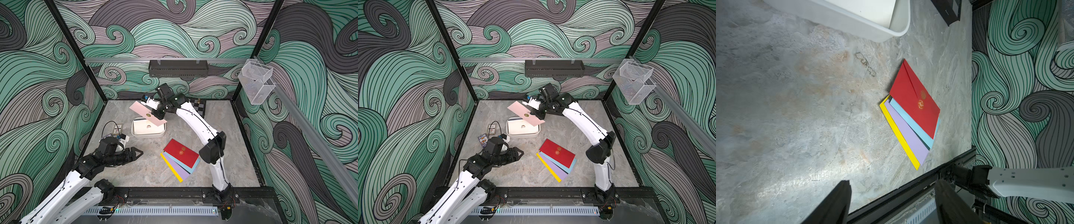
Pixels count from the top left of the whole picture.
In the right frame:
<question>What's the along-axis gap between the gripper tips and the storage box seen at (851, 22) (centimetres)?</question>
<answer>About 16.4 centimetres.</answer>
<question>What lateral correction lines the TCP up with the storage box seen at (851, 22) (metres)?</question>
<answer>Just about 0.062 metres left.</answer>
